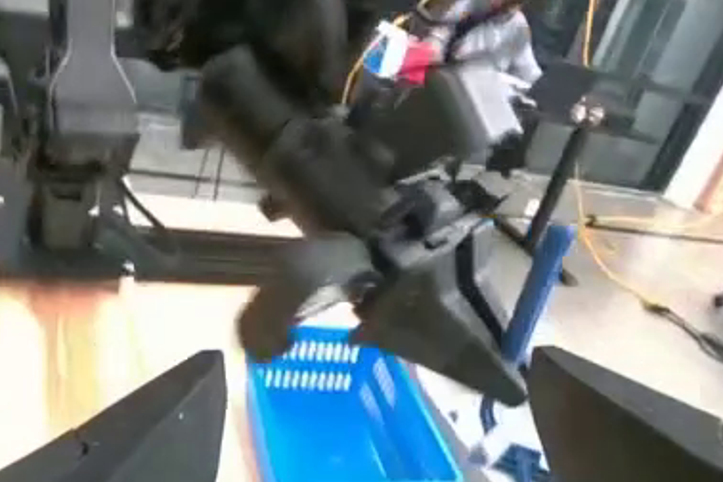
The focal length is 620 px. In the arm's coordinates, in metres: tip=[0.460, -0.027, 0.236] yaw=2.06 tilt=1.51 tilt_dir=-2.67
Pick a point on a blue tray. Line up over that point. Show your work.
Blue tray: pixel (347, 421)
Spot straight below the gripper: below the image
Error right in the image ≈ 0.057 m
Error up in the image ≈ 0.281 m
Image right, in the arm's axes = (cos(yaw), sin(yaw)) = (cos(2.06), sin(2.06)) = (-0.470, 0.883)
Image up, in the arm's axes = (-sin(yaw), cos(yaw)) = (-0.883, -0.470)
Move = error right × image right + error up × image up = 0.057 × (-0.470, 0.883) + 0.281 × (-0.883, -0.470) = (-0.275, -0.082) m
Target = tip + move = (0.460, -0.027) + (-0.275, -0.082) = (0.185, -0.109) m
Length of the move = √((-0.275)² + (-0.082)²) = 0.287 m
Lined up already (within 0.02 m)? 0.287 ≥ 0.02, so no
